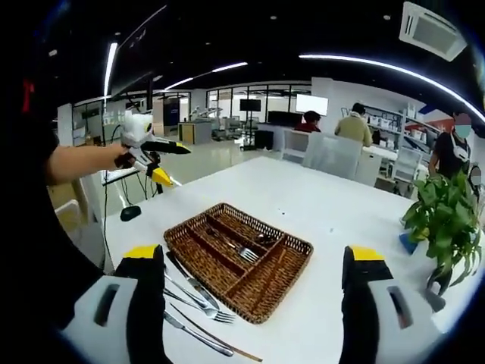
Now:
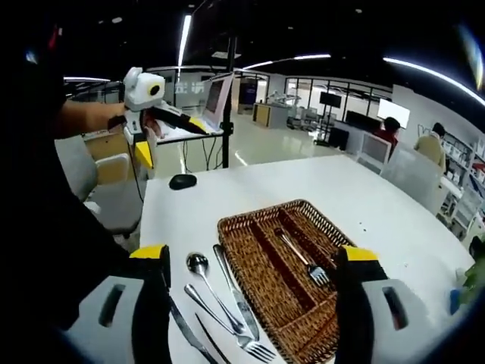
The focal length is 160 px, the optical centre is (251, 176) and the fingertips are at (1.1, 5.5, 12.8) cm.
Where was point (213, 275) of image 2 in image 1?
[172, 273]
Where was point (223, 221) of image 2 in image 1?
[167, 232]
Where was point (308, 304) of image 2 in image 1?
[242, 273]
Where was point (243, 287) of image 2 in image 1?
[195, 274]
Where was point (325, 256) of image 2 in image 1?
[248, 240]
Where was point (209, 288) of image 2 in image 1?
[173, 283]
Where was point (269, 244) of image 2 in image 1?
[204, 241]
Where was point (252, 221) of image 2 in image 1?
[188, 228]
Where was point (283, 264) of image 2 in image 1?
[217, 252]
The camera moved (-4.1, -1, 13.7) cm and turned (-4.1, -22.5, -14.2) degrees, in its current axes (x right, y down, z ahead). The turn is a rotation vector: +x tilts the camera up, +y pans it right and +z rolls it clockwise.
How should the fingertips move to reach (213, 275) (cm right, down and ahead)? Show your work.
In image 1: (172, 273)
Lens distortion: large, but it has little effect on this depth
Corrected for the turn = (172, 273) rotated by (4.1, 22.5, 14.2) degrees = (225, 236)
Disparity in y = 236 - 275 = -39 px
Pixels from centre = 236 - 176 = 60 px
Depth = (focal length * move down - pixels from centre * move ahead) / disparity = (160 * (-1) - 60 * 13.7) / (-39) = (-160 - 822) / (-39) = -982 / (-39) = 25.2 cm
Right of the camera ~ -7.3 cm
Down from the camera ~ 18.7 cm
Offset = (right, down, depth) - fingertips = (-7.3, 18.7, 25.2) - (1.1, 5.5, 12.8) = (-8.4, 13.2, 12.4) cm
Is that point where the fingertips would close? no
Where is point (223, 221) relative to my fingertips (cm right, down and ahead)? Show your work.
In image 1: (167, 232)
Lens distortion: too large to triangulate
Depth ~ 33.5 cm
Right of the camera ~ -6.1 cm
Down from the camera ~ 9.7 cm
Offset = (right, down, depth) - fingertips = (-6.1, 9.7, 33.5) - (1.1, 5.5, 12.8) = (-7.2, 4.2, 20.7) cm
Is that point where the fingertips would close? no
